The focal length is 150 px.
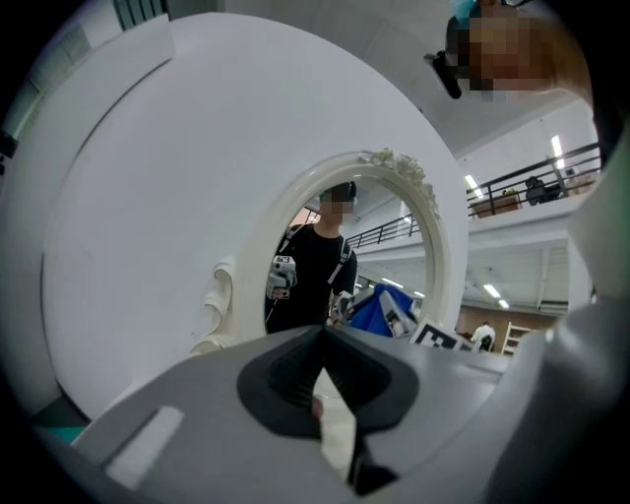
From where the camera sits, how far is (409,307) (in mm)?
266

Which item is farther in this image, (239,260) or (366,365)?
(239,260)

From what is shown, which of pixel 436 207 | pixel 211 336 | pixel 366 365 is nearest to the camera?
pixel 366 365

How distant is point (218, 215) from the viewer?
0.235 m

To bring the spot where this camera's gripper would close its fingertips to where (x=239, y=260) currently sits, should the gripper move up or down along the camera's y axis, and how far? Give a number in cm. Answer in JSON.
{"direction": "up", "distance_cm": 3.9}

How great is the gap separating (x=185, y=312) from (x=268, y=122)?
1.413 ft

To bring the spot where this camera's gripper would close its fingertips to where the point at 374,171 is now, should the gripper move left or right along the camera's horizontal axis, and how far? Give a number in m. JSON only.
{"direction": "right", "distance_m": 0.131}

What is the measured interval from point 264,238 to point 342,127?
1.143 ft

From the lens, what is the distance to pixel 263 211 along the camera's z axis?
0.817 ft

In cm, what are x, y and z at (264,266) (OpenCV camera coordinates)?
(-9.3, 2.5, 24.5)

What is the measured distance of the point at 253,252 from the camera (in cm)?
23.6

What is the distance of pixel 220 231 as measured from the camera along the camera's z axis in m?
0.235

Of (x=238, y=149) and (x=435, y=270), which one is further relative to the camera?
(x=435, y=270)

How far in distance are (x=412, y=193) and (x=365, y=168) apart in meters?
0.168

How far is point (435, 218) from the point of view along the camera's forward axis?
1.200 ft

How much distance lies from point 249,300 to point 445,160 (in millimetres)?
962

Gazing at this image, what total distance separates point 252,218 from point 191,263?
0.139 metres

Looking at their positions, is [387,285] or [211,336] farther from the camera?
[387,285]

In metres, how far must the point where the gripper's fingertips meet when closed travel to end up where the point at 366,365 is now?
0.049

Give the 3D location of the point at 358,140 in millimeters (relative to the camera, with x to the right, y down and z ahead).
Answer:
(104, -290, 326)

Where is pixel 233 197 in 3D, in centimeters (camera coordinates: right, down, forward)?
(-15.7, -10.0, 24.3)

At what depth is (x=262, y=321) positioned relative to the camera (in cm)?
24.1

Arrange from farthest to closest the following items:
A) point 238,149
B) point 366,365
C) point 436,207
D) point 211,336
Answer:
point 436,207 → point 238,149 → point 211,336 → point 366,365

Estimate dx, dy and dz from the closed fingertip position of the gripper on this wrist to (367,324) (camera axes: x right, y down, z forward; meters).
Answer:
(0.099, 0.107, 0.189)

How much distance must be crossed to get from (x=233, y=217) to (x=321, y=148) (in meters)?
0.232

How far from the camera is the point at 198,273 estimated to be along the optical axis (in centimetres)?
22.0

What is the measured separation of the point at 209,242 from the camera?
0.229 meters
